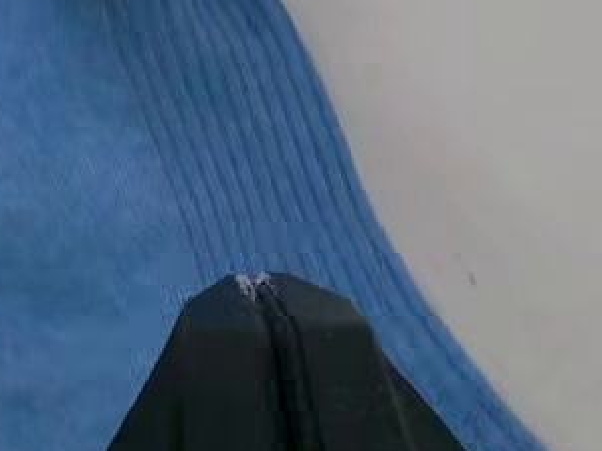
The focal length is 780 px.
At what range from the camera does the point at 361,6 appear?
18.4 cm

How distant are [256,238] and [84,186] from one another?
0.108 feet

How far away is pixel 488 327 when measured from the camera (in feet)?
0.46

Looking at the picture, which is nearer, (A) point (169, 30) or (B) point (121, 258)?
(B) point (121, 258)

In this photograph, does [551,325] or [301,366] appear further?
[551,325]

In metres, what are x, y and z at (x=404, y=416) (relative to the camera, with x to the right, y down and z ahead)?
(0.009, 0.016, 0.068)

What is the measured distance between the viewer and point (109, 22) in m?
0.17

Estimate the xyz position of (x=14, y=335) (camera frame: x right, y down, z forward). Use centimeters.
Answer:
(-4.9, 1.9, 12.7)

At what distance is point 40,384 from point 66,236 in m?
0.03

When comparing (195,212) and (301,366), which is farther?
(195,212)

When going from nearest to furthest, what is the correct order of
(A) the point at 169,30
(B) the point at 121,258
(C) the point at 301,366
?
1. (C) the point at 301,366
2. (B) the point at 121,258
3. (A) the point at 169,30

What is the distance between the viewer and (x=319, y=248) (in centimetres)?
14.1

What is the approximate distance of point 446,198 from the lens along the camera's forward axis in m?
0.15

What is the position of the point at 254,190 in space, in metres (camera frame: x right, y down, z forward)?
(-0.009, -0.006, 0.145)

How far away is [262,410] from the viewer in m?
0.07

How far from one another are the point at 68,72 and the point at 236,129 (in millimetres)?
37

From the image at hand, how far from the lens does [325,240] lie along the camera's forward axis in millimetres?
141

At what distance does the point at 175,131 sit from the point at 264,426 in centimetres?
9.6

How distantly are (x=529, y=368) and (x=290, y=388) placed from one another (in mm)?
77

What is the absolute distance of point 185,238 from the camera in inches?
5.35

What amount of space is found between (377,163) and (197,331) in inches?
3.54

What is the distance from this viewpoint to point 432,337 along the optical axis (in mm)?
134

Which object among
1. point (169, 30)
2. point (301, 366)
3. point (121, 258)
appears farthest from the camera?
point (169, 30)
